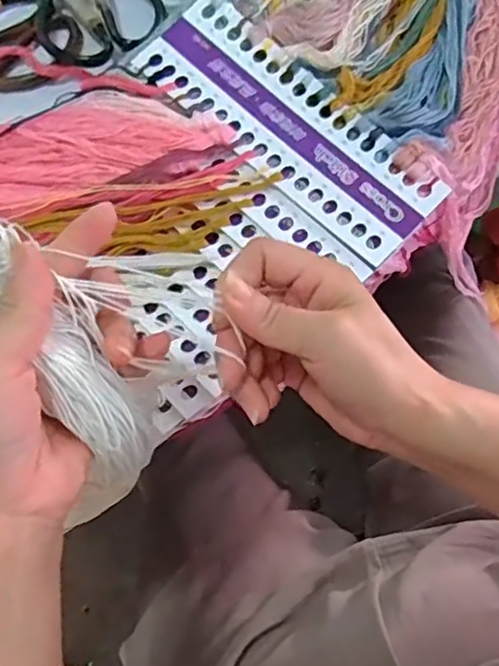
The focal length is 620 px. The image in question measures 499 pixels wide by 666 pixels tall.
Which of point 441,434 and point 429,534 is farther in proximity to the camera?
point 429,534

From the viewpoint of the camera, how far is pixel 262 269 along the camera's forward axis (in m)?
0.297

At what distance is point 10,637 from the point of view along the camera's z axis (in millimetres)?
268

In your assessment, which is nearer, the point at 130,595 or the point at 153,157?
the point at 153,157

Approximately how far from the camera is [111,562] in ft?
3.411

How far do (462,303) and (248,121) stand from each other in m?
0.385

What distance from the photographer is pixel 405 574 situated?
44.2 centimetres

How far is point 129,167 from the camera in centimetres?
43.8

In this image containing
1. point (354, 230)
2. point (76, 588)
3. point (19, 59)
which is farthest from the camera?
point (76, 588)

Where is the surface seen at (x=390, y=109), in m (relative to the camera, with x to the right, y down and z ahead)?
(0.104, -0.164, 0.453)

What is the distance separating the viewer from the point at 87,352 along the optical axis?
287 mm

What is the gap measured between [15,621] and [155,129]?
0.318m

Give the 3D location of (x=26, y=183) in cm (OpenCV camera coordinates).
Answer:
(-15.7, -10.6, 45.2)

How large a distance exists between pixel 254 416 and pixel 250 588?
281 mm

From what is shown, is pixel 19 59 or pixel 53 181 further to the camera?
pixel 19 59

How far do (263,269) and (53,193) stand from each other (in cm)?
21.4

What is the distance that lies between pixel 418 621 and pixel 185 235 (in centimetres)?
30.4

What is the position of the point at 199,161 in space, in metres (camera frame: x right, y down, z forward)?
(-0.035, -0.122, 0.447)

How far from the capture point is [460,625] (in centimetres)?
39.4

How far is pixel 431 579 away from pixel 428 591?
0.013 meters

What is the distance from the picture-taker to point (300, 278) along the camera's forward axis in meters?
0.295

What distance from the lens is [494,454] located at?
0.951ft

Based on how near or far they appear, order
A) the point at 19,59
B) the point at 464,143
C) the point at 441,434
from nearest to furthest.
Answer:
the point at 441,434
the point at 464,143
the point at 19,59
